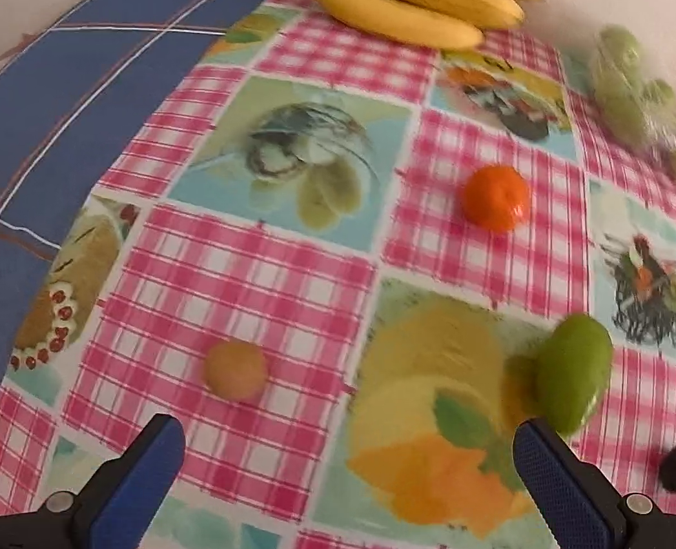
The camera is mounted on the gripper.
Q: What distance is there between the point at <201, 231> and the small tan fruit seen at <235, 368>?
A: Estimated: 8.1cm.
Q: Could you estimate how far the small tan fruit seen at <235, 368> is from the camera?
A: Close to 14.6cm.
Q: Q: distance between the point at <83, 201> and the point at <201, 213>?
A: That's roughly 8.1cm.
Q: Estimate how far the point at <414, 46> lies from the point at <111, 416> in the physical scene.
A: Looks like 33.5cm.
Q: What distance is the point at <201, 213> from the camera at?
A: Close to 19.7cm.
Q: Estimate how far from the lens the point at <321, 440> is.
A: Close to 15.4cm.
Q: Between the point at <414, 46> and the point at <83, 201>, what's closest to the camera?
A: It's the point at <83, 201>.
